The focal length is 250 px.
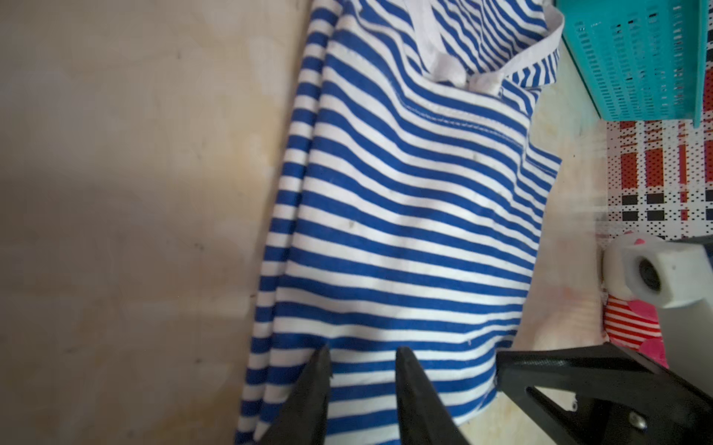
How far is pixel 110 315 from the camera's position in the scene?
0.06 meters

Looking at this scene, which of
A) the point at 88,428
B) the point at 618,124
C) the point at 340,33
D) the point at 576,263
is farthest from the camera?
the point at 618,124

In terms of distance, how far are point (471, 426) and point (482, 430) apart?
19mm

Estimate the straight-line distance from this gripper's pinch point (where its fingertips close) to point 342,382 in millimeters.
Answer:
10

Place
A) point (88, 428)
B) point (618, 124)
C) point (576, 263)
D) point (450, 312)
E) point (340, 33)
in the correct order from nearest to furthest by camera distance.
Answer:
point (88, 428) → point (340, 33) → point (450, 312) → point (576, 263) → point (618, 124)

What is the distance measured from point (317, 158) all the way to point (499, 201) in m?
0.11

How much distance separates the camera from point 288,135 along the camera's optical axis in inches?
3.55

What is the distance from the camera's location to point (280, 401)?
0.269ft

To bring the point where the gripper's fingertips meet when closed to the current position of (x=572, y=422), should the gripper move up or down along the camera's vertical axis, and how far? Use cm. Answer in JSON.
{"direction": "down", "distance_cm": 6.5}

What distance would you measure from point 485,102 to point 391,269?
0.326ft

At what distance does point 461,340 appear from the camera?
13.4cm

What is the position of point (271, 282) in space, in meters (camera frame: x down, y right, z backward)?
(0.020, -0.030, -0.086)

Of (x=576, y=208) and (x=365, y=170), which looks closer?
(x=365, y=170)

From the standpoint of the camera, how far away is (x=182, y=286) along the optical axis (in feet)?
0.24

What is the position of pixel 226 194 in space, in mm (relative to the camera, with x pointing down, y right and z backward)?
(-8, -42, -80)

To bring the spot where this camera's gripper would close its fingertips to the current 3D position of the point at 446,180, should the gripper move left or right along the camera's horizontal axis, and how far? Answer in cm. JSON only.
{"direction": "right", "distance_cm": 4.3}

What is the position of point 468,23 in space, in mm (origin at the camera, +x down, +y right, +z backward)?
(-118, 71, -159)

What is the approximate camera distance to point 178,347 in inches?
2.84

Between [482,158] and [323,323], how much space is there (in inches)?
4.34

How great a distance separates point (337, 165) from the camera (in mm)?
93

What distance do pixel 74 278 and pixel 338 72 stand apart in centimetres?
9.3

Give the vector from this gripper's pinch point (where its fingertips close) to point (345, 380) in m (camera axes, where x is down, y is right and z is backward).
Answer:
(0.008, -0.005, -0.002)

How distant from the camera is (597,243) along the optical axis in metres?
0.42

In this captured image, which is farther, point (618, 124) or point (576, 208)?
point (618, 124)

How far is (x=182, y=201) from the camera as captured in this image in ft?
0.24

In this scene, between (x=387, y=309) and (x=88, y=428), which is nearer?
(x=88, y=428)

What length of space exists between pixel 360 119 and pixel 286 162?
0.03 m
